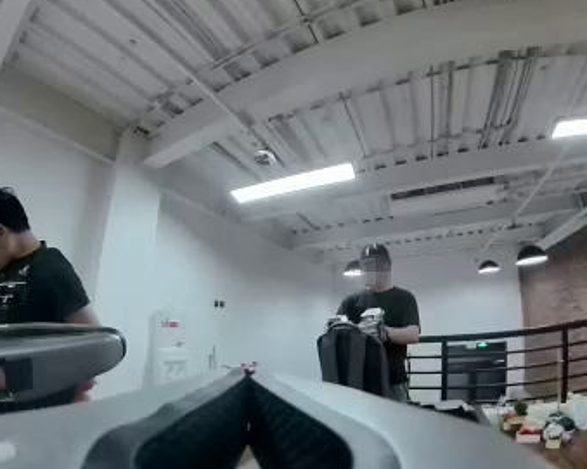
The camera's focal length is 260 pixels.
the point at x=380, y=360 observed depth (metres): 0.99
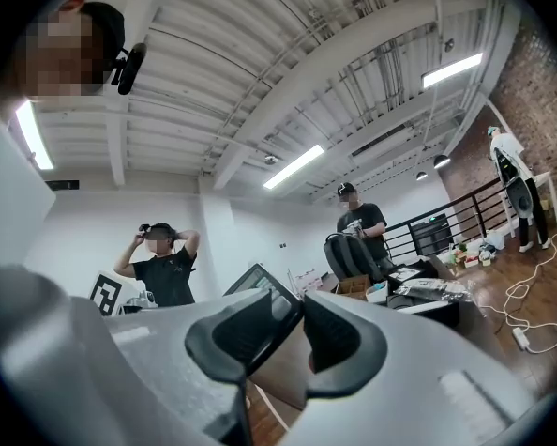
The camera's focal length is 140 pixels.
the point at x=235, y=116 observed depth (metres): 1.61
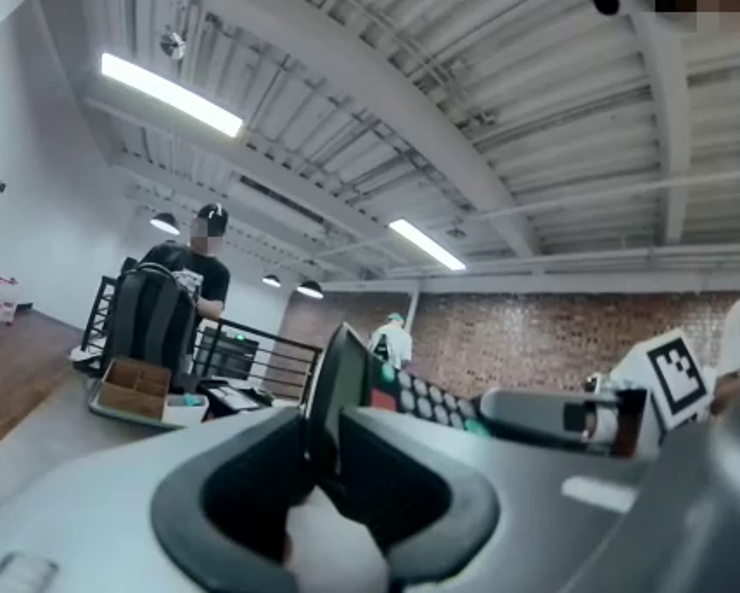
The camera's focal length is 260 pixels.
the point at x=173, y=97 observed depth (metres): 1.18
